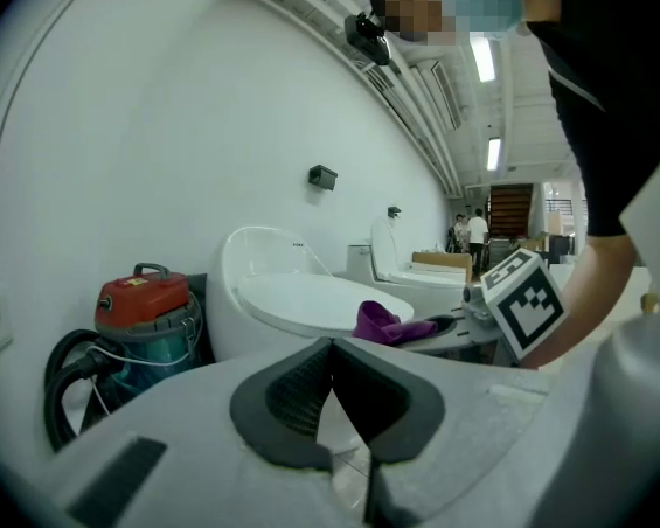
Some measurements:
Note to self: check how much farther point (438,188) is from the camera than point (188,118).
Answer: 133.8 inches
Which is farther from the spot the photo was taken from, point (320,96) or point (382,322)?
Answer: Point (320,96)
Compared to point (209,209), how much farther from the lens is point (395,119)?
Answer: 52.4 inches
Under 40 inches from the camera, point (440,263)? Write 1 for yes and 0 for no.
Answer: 0
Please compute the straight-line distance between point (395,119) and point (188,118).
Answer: 104.9 inches
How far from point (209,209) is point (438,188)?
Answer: 197.2 inches
